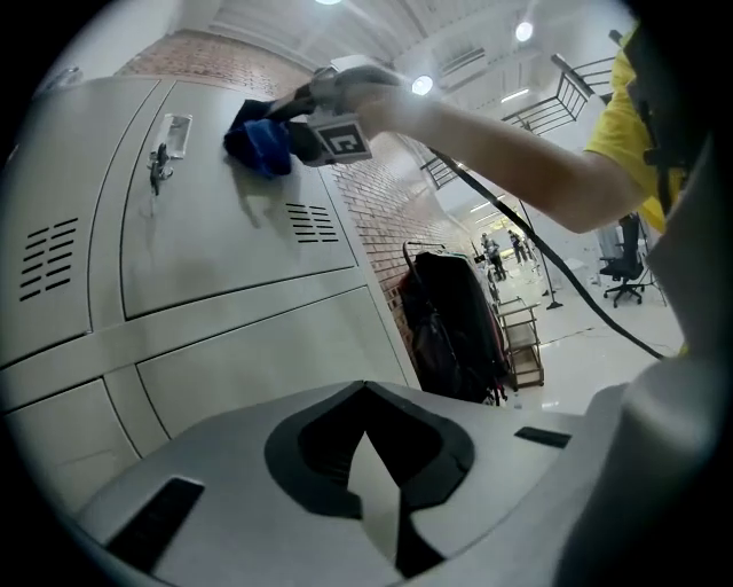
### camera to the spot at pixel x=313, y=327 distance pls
About 17.3 centimeters.

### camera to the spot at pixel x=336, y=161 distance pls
About 19.6 centimeters.

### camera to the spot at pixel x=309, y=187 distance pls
About 23.4 centimeters.

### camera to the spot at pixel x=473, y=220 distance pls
About 475.5 centimeters.

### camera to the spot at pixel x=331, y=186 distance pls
About 27.3 centimeters.

